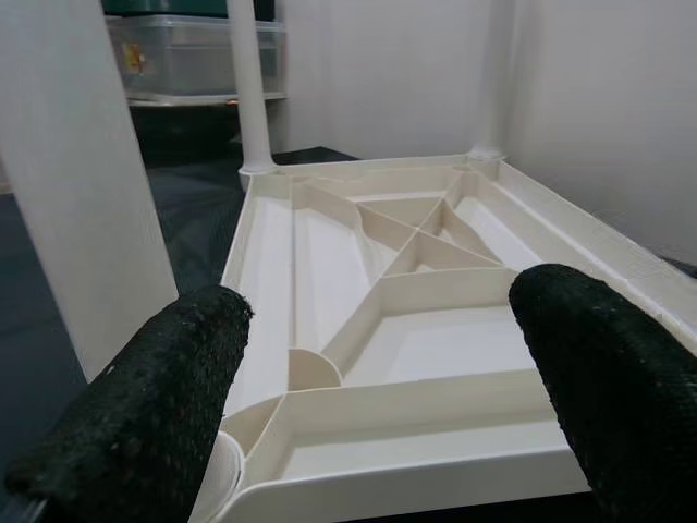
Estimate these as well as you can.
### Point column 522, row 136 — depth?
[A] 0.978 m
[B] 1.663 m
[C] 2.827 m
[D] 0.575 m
D

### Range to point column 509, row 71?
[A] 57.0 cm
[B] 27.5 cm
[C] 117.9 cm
A

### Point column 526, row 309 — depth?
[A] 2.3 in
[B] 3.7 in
B

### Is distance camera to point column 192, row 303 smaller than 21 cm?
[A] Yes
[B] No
A

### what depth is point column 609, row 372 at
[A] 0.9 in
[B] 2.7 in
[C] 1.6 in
B

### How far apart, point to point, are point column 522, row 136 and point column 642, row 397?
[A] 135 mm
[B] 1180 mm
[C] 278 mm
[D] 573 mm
D

